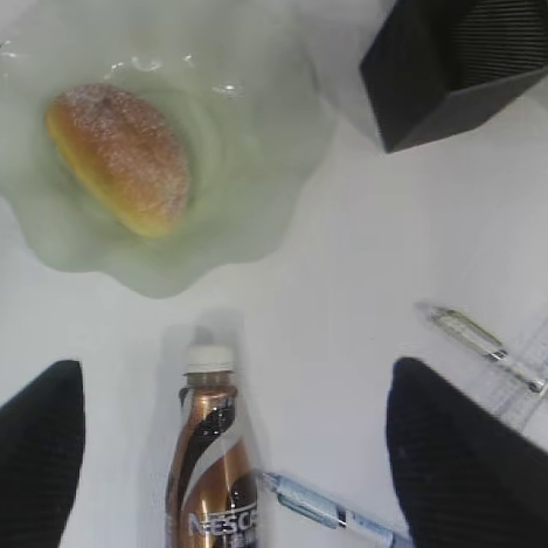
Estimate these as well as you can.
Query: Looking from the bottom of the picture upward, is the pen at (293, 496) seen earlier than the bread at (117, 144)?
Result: yes
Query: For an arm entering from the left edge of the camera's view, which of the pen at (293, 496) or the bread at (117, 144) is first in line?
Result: the bread
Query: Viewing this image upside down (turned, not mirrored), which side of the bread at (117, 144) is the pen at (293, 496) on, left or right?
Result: left
